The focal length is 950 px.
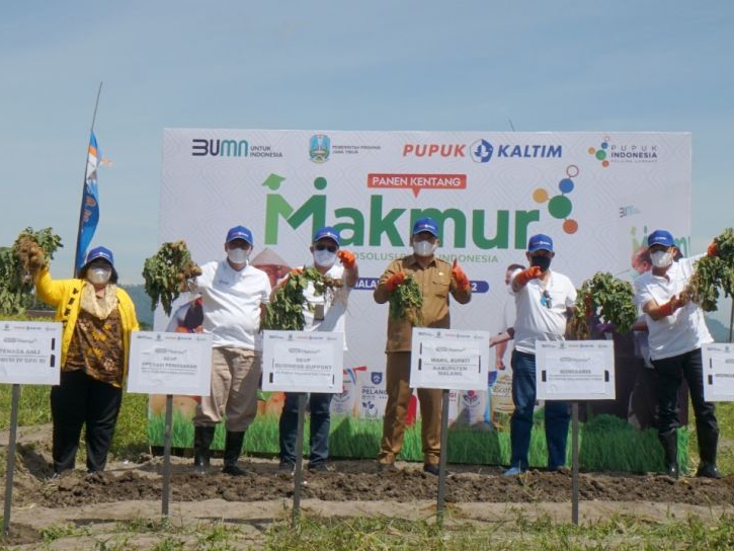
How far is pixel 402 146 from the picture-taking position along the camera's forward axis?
9197 mm

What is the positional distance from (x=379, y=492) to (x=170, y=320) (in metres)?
3.07

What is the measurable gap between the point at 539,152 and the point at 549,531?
4354 mm

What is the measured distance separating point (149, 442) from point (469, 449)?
3.14 metres

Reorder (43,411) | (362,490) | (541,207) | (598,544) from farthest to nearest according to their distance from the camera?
(43,411) → (541,207) → (362,490) → (598,544)

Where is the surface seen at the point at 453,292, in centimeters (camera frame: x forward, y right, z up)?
(824, 74, -14)

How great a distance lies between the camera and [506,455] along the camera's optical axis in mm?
9056

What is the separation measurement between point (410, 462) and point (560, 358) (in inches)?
128

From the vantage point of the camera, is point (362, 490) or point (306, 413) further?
point (306, 413)

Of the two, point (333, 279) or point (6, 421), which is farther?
point (6, 421)

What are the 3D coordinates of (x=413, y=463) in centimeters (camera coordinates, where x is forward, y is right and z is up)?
(910, 44, -179)

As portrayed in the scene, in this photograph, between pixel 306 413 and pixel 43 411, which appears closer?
pixel 306 413

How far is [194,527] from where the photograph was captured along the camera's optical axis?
5.78 meters

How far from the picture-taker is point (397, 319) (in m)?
7.77

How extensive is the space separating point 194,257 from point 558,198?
354cm

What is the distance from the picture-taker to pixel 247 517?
6.24 meters

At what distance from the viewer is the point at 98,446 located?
786 cm

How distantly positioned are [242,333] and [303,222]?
68.4 inches

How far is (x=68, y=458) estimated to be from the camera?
7905mm

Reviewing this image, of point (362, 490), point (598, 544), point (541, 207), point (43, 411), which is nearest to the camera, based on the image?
point (598, 544)

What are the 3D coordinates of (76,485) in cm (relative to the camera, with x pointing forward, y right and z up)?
(712, -214, -155)

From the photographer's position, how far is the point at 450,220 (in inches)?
359

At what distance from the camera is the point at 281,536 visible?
541 cm
